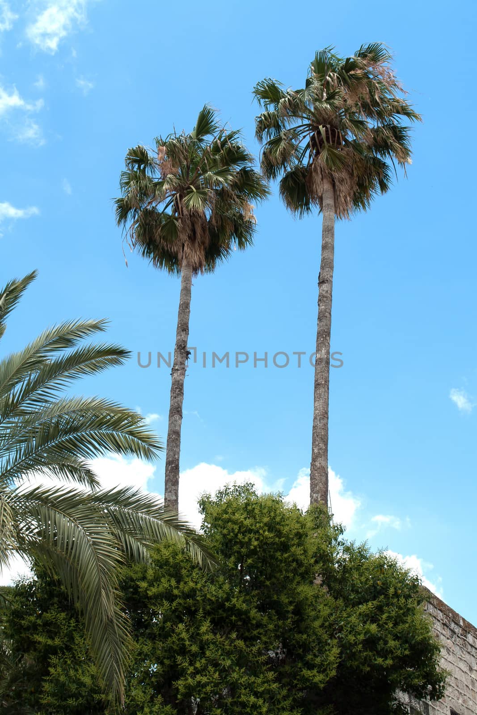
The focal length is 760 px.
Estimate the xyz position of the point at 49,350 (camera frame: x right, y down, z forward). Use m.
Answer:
(-2.82, -0.11, 11.45)

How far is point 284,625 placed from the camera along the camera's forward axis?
1128 cm

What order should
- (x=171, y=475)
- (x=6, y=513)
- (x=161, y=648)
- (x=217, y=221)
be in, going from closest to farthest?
(x=6, y=513) → (x=161, y=648) → (x=171, y=475) → (x=217, y=221)

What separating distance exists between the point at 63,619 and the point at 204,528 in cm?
254

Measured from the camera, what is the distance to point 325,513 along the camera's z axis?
1419cm

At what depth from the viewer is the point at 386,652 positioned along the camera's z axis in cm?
1179

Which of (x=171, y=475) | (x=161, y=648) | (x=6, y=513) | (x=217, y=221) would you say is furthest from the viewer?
(x=217, y=221)

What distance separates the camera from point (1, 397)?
1086cm

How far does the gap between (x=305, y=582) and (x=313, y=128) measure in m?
12.5

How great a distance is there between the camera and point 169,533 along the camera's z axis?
440 inches

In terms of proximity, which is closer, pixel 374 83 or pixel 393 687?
pixel 393 687

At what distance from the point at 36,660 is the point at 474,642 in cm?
988

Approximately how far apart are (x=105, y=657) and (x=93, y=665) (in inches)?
66.1

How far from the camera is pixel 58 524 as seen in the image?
380 inches

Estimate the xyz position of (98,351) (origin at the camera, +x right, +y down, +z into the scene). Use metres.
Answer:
(-2.15, -0.10, 11.71)

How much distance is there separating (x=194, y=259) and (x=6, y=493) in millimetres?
11833

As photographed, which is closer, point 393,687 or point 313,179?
point 393,687

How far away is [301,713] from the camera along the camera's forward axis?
1110cm

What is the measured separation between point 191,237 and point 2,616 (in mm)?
11917

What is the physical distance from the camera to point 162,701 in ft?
35.7

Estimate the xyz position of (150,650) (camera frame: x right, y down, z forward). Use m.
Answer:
(-1.26, 4.19, 10.94)

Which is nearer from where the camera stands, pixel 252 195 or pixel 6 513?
pixel 6 513

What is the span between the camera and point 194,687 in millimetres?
10461
